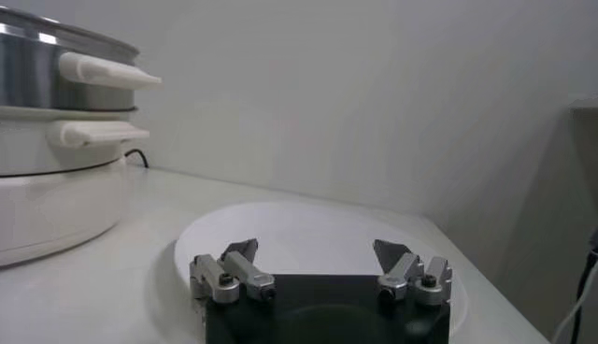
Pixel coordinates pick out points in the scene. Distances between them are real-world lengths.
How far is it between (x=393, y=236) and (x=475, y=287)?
0.12 metres

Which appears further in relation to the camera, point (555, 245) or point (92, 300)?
point (555, 245)

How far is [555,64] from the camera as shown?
587mm

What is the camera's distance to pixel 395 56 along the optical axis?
1.979ft

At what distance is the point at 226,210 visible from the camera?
41.9 cm

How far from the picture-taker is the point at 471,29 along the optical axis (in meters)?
0.58

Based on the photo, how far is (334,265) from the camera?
378 millimetres

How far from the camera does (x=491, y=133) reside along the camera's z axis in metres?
0.62

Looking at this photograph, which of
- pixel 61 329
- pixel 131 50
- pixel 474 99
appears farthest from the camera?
pixel 474 99

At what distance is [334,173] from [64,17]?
2.153ft

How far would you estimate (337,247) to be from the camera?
430 mm

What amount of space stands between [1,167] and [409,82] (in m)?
0.61

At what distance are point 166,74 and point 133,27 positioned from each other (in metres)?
0.12

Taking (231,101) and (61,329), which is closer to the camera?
(61,329)

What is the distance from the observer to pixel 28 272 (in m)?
0.28

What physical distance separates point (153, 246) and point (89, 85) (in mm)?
187

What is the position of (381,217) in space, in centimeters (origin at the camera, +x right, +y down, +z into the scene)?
(15.9, 8.8, 61.3)

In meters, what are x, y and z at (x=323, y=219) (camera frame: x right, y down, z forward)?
(0.033, 0.072, 0.480)

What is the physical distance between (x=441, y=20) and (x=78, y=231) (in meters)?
0.67

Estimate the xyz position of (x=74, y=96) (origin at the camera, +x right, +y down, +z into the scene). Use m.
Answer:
(-0.204, -0.068, 0.271)

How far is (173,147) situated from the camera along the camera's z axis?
67.1cm

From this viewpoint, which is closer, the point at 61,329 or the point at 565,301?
the point at 61,329

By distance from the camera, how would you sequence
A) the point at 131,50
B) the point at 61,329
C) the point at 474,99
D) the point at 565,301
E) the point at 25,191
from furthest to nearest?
the point at 565,301, the point at 474,99, the point at 131,50, the point at 25,191, the point at 61,329
